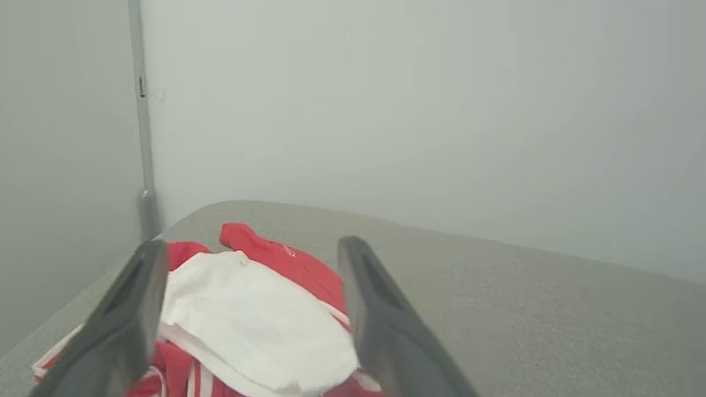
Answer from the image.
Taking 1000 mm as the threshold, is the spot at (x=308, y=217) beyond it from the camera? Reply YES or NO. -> NO
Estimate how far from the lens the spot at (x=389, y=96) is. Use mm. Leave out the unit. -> 705
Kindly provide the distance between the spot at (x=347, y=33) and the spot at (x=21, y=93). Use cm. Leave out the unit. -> 48.1
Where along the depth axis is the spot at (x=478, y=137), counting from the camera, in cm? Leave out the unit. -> 70.4
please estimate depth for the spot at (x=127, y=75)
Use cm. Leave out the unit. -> 71.5
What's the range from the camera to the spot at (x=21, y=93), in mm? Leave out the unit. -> 516
